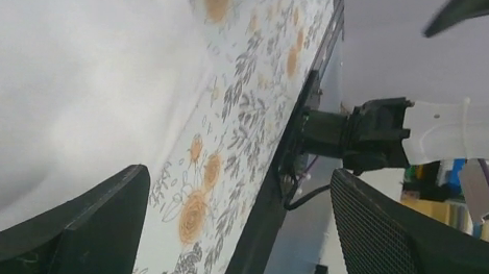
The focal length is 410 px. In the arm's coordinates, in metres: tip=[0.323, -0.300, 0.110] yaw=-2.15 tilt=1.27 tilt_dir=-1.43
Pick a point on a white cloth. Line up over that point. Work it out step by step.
White cloth: at (62, 59)
Spot straight below the gripper: (57, 150)
Offset right in the picture ~ 0.005 m
Offset up in the picture ~ 0.040 m
Picture right, in the arm's axes = (cos(yaw), sin(yaw)) = (cos(-2.15), sin(-2.15)) = (-0.547, -0.837)
Picture up, in the arm's axes = (-sin(yaw), cos(yaw)) = (0.837, -0.547)
Move = offset right * picture right + offset up * picture up = 0.005 * (-0.547, -0.837) + 0.040 * (0.837, -0.547) = (0.031, -0.026) m
Goal = tip + move = (0.323, -0.300) + (0.031, -0.026) = (0.354, -0.326) m
Distance to move = sqrt(0.031**2 + (-0.026)**2) = 0.040 m
Lined up before the move (within 0.02 m)? 0.040 >= 0.02, so no
